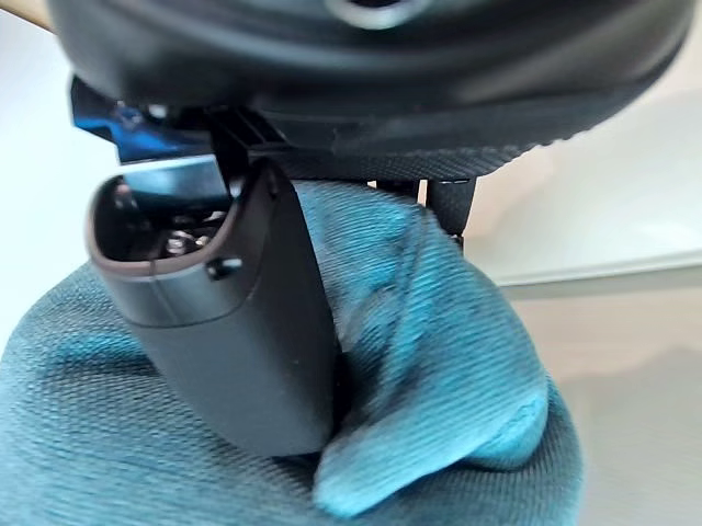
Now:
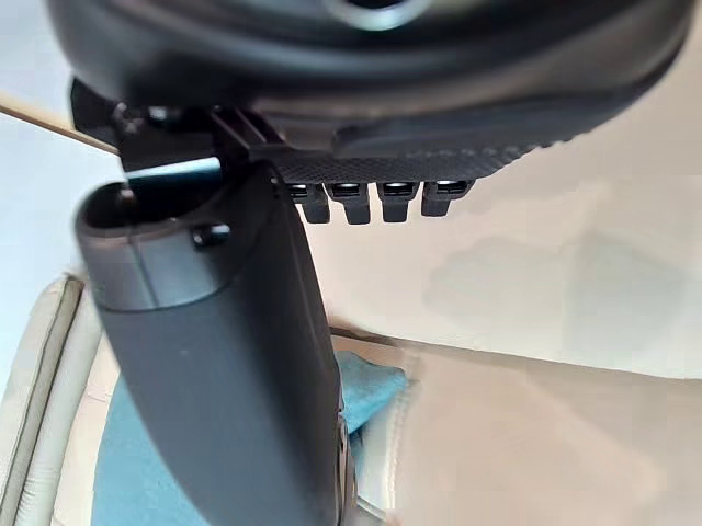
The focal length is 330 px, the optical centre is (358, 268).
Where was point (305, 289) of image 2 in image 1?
on the gripper
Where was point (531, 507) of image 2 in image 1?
out of view
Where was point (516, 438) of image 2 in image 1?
out of view
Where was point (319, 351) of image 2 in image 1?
on the gripper
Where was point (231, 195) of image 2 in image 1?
on the gripper
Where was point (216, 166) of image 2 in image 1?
moved
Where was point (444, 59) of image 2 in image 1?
on the gripper
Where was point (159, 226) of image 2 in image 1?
on the gripper
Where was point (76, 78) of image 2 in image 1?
on the gripper
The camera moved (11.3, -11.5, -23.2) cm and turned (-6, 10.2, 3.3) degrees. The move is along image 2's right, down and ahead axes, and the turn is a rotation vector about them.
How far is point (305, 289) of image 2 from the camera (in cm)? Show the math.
In image 1: it moves with the camera, so can't triangulate
Depth ≈ 6.2 cm
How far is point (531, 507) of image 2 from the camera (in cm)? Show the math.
In image 1: out of view, so can't triangulate
Depth ≈ 24.1 cm
